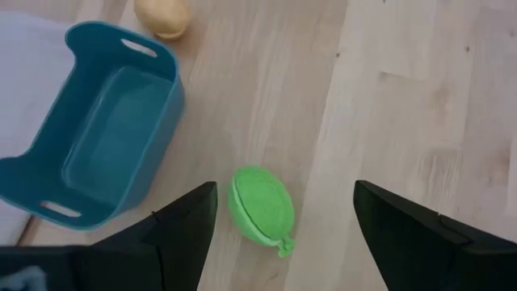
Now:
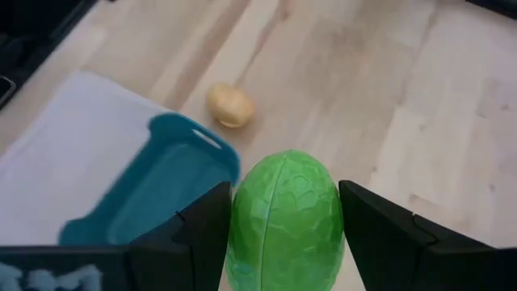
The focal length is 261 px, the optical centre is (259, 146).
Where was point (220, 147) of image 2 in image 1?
[156, 55]
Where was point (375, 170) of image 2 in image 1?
[338, 56]
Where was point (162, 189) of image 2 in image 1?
[111, 119]
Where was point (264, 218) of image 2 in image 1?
moved
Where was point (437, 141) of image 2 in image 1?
[401, 13]
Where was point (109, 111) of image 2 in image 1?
[30, 46]
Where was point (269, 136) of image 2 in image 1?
[216, 43]
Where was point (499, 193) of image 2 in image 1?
[473, 55]
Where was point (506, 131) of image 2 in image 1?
out of view
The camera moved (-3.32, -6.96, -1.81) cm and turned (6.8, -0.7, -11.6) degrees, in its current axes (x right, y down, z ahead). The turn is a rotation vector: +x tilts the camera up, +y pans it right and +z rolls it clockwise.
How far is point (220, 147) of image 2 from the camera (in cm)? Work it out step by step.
Same point in image 1: (156, 55)
Lens distortion: small
Without the rotation = (156, 55) rotated by (-6.8, 0.7, 11.6) degrees = (180, 71)
Disparity in y = 71 - 147 = -76 px
Pixels from centre = 71 - 146 = -75 px
Depth = (focal length × move down - pixels from centre × move ahead) / disparity = (261 × (-6.96) - (-75) × (-1.81)) / (-76) = (-1816.56 - 135.75) / (-76) = -1952.31 / (-76) = 25.7 cm
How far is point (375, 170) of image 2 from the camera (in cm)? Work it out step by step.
Same point in image 1: (338, 56)
Lens distortion: small
Without the rotation = (338, 56) rotated by (-6.8, 0.7, 11.6) degrees = (352, 106)
Disparity in y = 106 - 170 = -64 px
Pixels from centre = 106 - 146 = -40 px
Depth = (focal length × move down - pixels from centre × move ahead) / disparity = (261 × (-6.96) - (-40) × (-1.81)) / (-64) = (-1816.56 - 72.4) / (-64) = -1888.96 / (-64) = 29.5 cm
